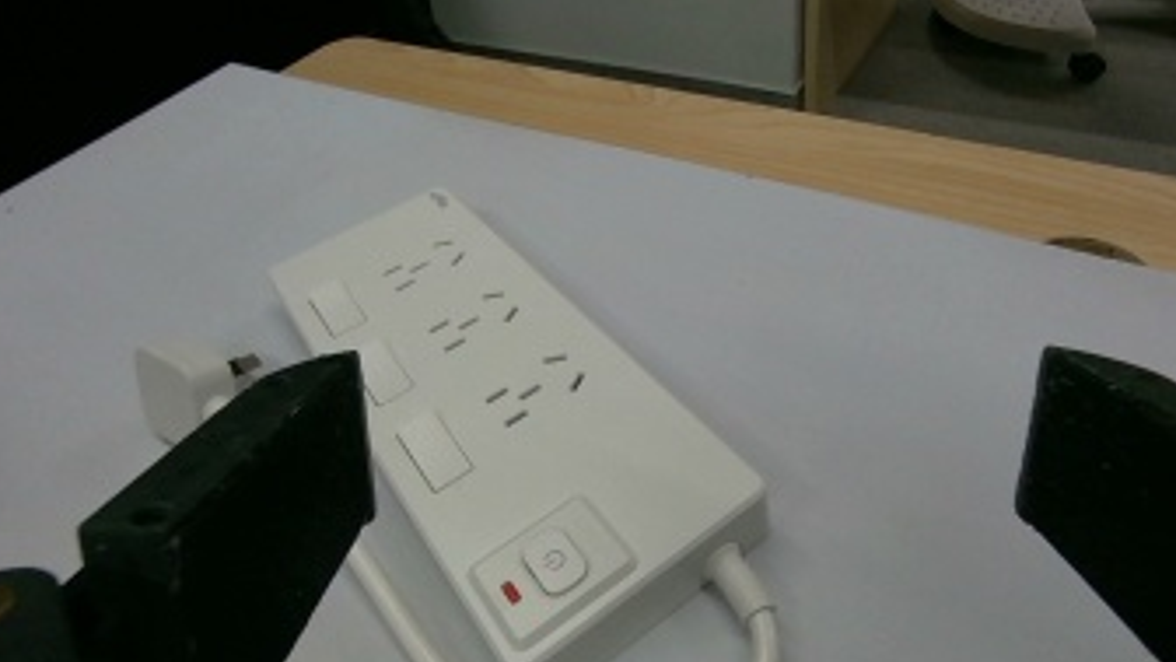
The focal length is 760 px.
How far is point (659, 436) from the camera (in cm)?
22.8
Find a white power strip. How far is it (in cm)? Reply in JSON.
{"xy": [575, 495], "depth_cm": 21.7}
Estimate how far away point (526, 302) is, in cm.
27.9
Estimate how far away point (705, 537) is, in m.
0.20
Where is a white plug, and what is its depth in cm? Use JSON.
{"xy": [190, 376], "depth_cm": 26.0}
